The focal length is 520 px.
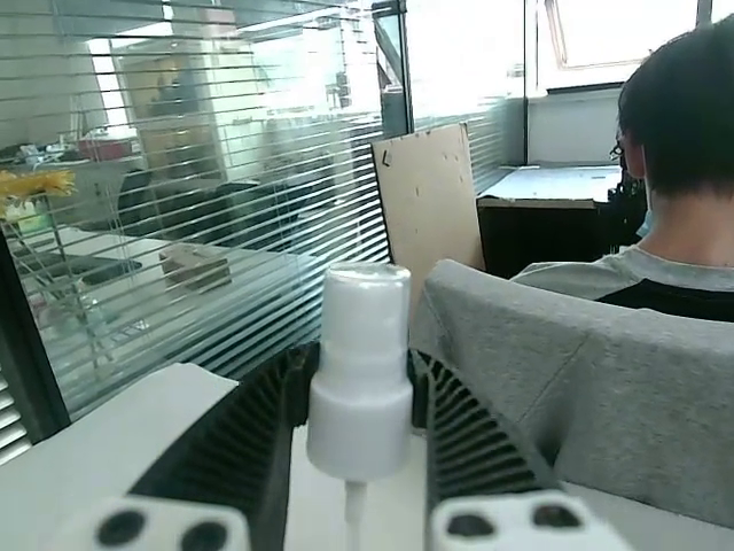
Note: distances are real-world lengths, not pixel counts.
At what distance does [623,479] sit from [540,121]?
81.52 inches

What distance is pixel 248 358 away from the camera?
1.032 m

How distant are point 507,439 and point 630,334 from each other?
1.228 feet

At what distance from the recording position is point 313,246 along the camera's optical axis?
1168 mm

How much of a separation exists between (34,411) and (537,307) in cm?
65.6

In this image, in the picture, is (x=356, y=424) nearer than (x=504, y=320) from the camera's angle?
Yes

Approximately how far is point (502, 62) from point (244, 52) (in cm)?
137.8

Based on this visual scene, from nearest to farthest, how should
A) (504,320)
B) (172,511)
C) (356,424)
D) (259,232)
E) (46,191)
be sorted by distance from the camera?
(172,511) < (356,424) < (504,320) < (46,191) < (259,232)

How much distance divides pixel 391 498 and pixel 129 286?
21.51 inches

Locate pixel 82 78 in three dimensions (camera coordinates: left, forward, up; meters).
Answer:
(0.418, 0.735, 0.280)

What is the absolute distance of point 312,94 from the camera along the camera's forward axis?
111.8cm

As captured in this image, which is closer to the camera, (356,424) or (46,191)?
(356,424)

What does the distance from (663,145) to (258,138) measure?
2.359 ft

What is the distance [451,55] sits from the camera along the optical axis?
166.4 centimetres

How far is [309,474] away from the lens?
1.876 feet

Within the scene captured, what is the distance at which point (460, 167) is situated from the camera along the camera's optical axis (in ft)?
5.082

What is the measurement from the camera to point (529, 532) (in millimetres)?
71

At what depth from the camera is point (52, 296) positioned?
73.7 cm

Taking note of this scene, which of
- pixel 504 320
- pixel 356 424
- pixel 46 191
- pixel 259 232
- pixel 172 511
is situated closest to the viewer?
pixel 172 511

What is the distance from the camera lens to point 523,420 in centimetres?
51.0

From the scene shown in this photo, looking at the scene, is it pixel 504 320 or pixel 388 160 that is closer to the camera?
pixel 504 320

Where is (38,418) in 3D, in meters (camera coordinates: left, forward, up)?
(0.451, 0.691, -0.190)

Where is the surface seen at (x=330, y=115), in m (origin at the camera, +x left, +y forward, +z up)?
(0.104, 1.175, 0.364)
